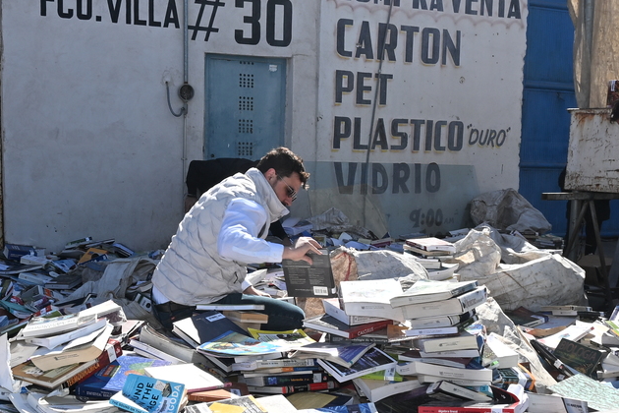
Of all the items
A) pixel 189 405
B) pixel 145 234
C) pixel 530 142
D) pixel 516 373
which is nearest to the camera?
pixel 189 405

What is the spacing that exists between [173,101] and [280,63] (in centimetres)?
141

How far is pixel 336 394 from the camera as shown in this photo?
12.1ft

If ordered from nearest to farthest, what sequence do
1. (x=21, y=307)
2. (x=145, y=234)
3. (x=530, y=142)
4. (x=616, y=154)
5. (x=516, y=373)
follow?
(x=516, y=373)
(x=21, y=307)
(x=616, y=154)
(x=145, y=234)
(x=530, y=142)

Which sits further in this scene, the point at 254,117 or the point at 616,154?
the point at 254,117

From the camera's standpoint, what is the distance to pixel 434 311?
12.1 feet

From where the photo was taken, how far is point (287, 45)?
9147 mm

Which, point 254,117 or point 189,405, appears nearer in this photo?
point 189,405

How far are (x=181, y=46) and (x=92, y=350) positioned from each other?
5631 millimetres

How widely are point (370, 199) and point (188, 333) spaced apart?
6.14m

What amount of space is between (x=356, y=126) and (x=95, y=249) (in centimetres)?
365

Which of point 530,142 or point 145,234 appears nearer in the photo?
point 145,234

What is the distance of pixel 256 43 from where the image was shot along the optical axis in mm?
8970

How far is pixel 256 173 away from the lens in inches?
173

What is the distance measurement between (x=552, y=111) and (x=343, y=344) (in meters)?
8.47

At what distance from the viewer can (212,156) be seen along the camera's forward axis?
8775 millimetres

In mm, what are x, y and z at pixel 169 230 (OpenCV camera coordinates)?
(-1522, 259, 8532)

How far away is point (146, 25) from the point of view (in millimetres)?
8316

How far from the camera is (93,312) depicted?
12.6ft

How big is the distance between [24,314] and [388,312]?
304 cm

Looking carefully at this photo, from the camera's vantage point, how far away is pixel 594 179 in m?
7.28

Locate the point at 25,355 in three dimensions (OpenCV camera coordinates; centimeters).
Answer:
(-124, 65, 333)

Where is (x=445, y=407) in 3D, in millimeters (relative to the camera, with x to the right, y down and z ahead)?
(558, 834, 3333)
